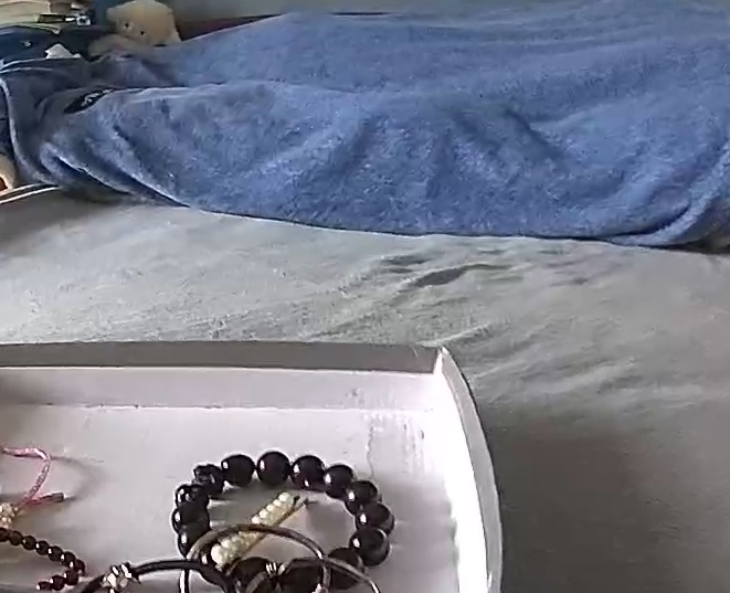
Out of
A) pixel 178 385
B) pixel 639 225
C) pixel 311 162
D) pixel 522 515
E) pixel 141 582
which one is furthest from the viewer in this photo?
pixel 311 162

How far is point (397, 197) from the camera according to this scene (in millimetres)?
894

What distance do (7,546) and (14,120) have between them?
0.877 metres

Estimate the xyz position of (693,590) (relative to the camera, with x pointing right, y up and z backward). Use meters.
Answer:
(0.129, -0.101, -0.218)

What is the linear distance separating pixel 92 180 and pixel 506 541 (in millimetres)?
867

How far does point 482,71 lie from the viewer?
1.007 metres

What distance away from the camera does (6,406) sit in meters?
0.338

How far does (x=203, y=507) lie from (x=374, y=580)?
7.1 centimetres

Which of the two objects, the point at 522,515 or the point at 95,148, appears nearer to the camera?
the point at 522,515

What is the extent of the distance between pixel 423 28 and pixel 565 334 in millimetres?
802

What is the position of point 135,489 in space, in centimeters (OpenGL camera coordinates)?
(-9.7, -8.1, -26.8)

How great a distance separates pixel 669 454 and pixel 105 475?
0.907 feet

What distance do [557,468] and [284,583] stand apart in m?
0.154

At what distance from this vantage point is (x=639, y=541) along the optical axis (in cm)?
24.8

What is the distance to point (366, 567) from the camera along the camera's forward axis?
22.1cm

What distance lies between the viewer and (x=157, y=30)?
1529 millimetres

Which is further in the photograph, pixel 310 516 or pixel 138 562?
pixel 310 516

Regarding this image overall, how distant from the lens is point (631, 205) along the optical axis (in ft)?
2.716

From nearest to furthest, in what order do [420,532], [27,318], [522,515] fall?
[420,532]
[522,515]
[27,318]

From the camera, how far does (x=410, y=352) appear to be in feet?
1.102

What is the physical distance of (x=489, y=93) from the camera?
953 millimetres

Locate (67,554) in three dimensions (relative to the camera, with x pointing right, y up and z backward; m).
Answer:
(-0.106, -0.091, -0.214)

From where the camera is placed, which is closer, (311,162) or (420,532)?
(420,532)
